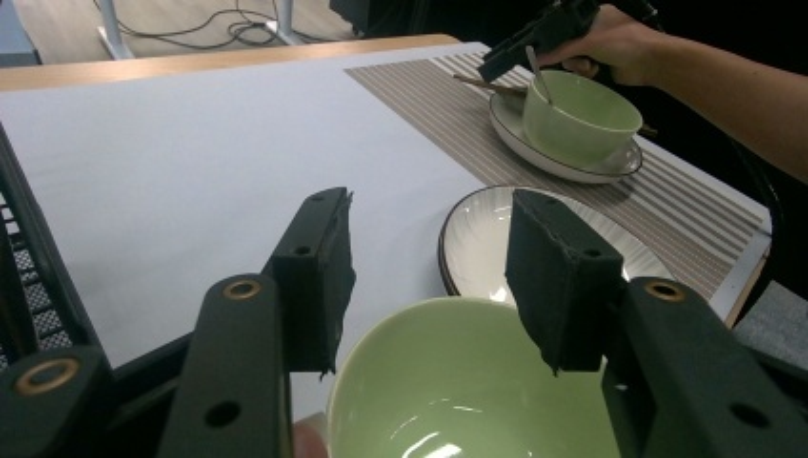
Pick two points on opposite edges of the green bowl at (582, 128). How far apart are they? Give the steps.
Actual span ≈ 11.5 cm
Edges: (526, 95), (628, 146)
Apparent span = √((628 − 526)² + (146 − 95)²) = 114 px
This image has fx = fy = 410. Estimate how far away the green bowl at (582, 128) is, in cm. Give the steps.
Depth = focal length × actual span / apparent span = 410 × 11.5 / 114 = 41.4 cm
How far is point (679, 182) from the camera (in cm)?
50.3
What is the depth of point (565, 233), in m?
0.085
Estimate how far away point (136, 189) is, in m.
0.297
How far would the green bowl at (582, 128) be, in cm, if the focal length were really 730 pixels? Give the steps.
Depth = focal length × actual span / apparent span = 730 × 11.5 / 114 = 73.6 cm
